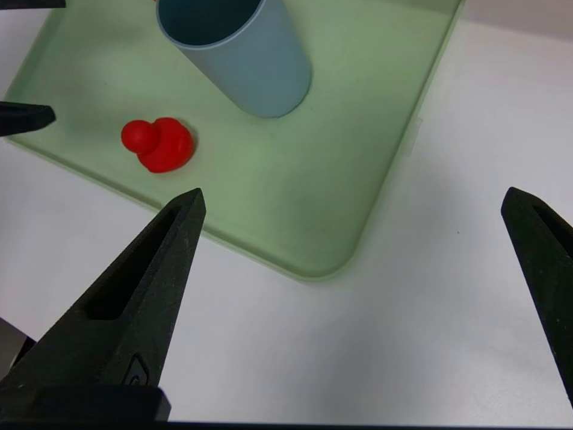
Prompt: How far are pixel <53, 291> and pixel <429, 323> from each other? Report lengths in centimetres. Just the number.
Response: 31.1

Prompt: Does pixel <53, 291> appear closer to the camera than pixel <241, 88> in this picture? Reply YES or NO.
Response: NO

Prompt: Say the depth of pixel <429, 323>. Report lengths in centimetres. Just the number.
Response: 24.8

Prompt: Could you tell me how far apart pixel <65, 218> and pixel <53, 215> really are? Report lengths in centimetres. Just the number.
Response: 1.5

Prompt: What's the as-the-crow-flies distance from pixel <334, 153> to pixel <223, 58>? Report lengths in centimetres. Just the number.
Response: 10.8

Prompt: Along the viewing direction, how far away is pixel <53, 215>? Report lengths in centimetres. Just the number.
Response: 36.9

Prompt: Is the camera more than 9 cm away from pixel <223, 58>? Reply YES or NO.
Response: YES

